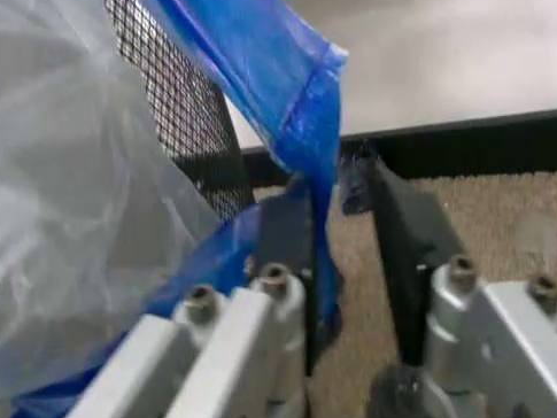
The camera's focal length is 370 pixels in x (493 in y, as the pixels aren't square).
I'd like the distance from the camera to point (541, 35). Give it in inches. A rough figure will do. 12
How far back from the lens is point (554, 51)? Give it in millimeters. 309
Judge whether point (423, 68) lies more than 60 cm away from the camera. no
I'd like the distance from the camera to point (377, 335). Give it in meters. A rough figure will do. 0.33
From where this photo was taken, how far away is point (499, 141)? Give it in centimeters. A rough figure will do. 37
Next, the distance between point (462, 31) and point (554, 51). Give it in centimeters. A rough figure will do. 8
